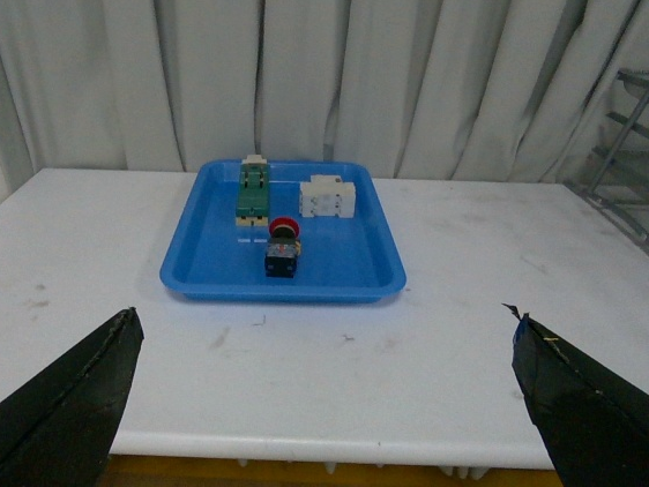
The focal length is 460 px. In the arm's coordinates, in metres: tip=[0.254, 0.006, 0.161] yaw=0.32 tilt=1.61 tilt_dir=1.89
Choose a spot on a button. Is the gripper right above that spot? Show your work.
Button: at (282, 248)
Where the gripper would land: below the picture
Offset right in the picture: about 0.000 m
Offset up in the picture: about 0.367 m
Picture right, in the arm's axes = (cos(yaw), sin(yaw)) = (cos(0.32), sin(0.32)) = (0.949, 0.315)
Picture up, in the arm's axes = (-sin(yaw), cos(yaw)) = (-0.315, 0.949)
Move = offset right * picture right + offset up * picture up = 0.000 * (0.949, 0.315) + 0.367 * (-0.315, 0.949) = (-0.116, 0.348) m
New position = tip + move = (0.254, 0.006) + (-0.116, 0.348) = (0.138, 0.354) m
Distance to move = sqrt((-0.116)^2 + 0.348^2) = 0.367 m
Lined up (within 0.02 m)? 0.367 >= 0.02, so no
